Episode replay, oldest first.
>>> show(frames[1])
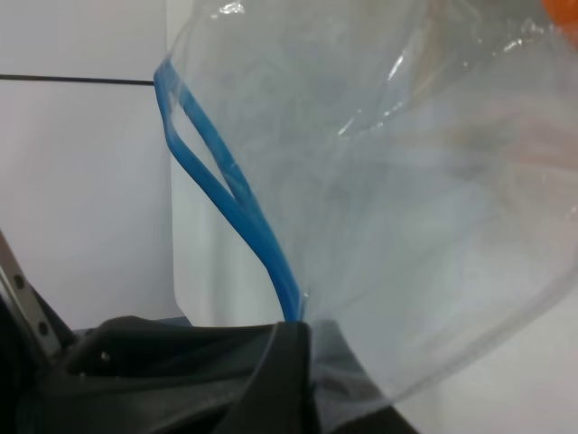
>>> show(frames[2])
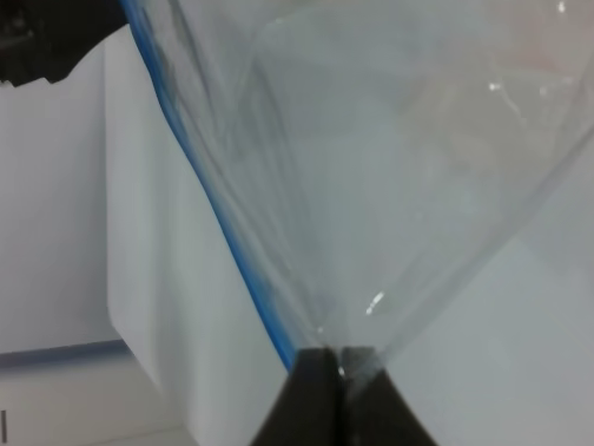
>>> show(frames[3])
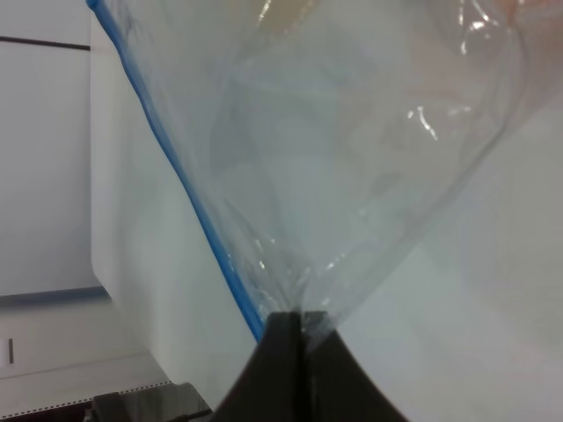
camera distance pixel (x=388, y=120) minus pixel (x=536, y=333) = 0.063 m
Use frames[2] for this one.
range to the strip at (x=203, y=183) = 0.501 m
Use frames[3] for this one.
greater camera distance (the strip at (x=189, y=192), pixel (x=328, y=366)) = the strip at (x=189, y=192)
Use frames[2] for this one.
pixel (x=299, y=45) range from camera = 0.372 m
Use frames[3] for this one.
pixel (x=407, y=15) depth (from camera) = 0.239 m
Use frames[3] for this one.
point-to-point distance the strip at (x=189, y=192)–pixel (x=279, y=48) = 0.164 m
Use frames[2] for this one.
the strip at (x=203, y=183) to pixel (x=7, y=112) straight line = 0.331 m
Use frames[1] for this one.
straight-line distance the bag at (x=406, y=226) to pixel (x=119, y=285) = 0.581 m
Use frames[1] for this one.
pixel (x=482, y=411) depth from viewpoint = 0.257 m
